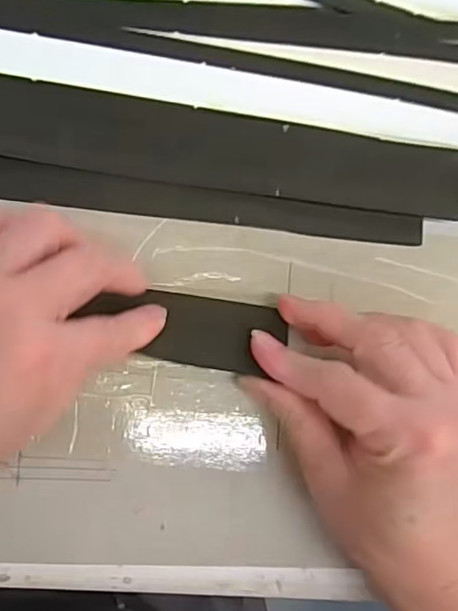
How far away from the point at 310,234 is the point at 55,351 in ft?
0.54

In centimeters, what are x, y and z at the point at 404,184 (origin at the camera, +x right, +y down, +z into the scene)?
(9.0, -6.2, 32.3)

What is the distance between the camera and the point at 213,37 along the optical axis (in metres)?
0.28

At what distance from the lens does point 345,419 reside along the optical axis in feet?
0.80

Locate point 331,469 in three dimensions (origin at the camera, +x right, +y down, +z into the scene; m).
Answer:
(0.044, 0.074, 0.255)

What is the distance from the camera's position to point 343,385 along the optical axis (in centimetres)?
24.5

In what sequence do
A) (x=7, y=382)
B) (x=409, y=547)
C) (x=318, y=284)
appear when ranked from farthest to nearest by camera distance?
(x=318, y=284), (x=409, y=547), (x=7, y=382)

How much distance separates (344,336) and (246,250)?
6.7cm

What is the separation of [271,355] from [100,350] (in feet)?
0.29

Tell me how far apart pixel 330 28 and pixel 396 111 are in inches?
2.08

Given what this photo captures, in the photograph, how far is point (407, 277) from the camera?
32.1 centimetres

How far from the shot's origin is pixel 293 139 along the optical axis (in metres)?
0.31

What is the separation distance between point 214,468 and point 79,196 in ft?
0.49

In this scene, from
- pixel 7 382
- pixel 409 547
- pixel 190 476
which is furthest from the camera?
pixel 190 476

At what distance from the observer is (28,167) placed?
0.26m

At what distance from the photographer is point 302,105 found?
11.68 inches

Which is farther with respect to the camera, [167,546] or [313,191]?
[313,191]

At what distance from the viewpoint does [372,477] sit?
24.1cm

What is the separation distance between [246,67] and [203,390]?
0.16 metres

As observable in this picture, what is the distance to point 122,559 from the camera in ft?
0.85

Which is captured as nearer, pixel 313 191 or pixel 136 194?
pixel 136 194

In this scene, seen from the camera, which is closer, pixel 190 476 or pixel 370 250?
pixel 190 476

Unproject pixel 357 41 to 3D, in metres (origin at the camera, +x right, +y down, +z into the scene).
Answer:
(0.059, -0.125, 0.293)
